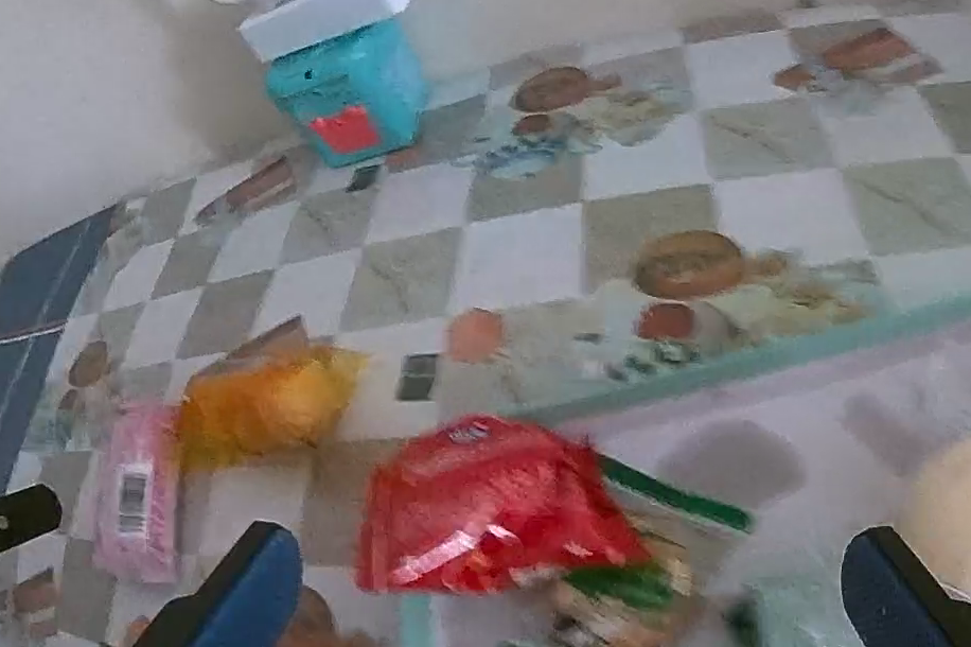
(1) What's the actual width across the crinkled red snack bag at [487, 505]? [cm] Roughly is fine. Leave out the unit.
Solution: 8
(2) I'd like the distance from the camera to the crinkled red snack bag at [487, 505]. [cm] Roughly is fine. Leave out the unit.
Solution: 19
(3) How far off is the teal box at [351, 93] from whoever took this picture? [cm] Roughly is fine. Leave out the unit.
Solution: 36
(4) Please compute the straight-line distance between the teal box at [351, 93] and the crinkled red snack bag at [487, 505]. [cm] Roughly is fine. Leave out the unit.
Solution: 28
